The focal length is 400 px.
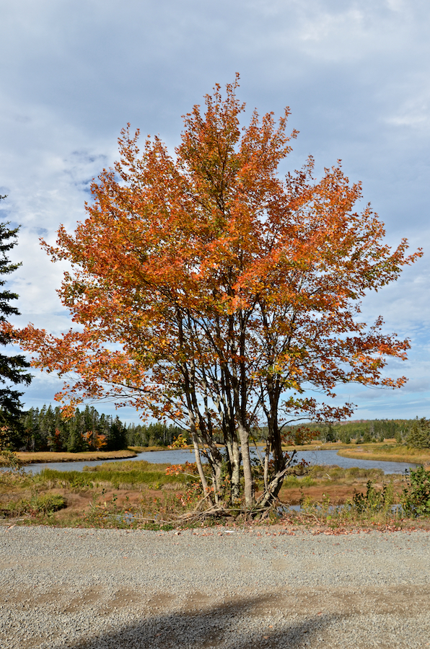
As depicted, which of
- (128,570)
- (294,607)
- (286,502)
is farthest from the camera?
(286,502)

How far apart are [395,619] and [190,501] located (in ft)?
22.4

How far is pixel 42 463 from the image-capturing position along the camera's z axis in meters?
52.7

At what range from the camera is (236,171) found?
10305 millimetres

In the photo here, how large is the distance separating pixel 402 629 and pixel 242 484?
6398mm

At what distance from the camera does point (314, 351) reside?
9.19m

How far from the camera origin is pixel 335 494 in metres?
19.1

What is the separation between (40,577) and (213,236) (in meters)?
7.14

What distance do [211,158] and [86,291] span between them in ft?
15.1

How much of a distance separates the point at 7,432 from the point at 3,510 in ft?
28.1

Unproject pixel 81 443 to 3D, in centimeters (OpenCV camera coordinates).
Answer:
(-2541, 2265, 7588)

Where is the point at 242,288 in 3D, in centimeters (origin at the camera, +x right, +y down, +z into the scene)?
(60, -78, 865)

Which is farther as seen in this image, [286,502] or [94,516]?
[286,502]

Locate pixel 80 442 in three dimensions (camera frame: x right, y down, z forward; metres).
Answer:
(-25.62, 22.46, 75.69)

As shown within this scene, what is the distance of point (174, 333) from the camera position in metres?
9.66

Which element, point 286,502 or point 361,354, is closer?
point 361,354

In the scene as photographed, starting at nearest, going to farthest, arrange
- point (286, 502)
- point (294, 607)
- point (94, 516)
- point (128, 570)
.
1. point (294, 607)
2. point (128, 570)
3. point (94, 516)
4. point (286, 502)

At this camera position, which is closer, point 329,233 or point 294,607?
point 294,607

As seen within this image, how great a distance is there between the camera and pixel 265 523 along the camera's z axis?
877cm

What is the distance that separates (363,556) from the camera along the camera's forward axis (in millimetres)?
6188

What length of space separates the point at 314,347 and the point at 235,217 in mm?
3448

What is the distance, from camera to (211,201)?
32.7 feet

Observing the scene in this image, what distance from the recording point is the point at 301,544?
22.7ft
